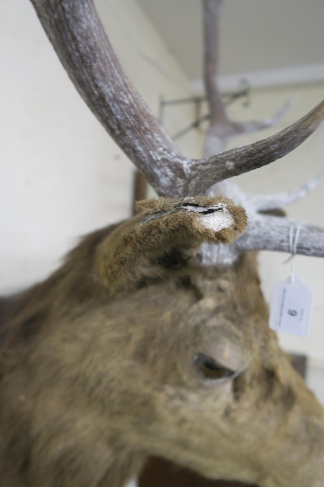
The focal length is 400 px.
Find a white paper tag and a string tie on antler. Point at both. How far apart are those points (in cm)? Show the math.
White paper tag: pixel (291, 308), depth ≈ 36.9 cm
String tie on antler: pixel (293, 248), depth ≈ 35.8 cm
Offset across the image ≈ 5.5 cm
Depth offset = 36.9 - 35.8 = 1.1 cm
Straight-line distance = √(offset across the image² + depth offset²) = √(5.5² + 1.1²) = 5.6 cm
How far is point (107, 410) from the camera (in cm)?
39.0
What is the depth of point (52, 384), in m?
0.392
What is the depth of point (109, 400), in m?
0.386
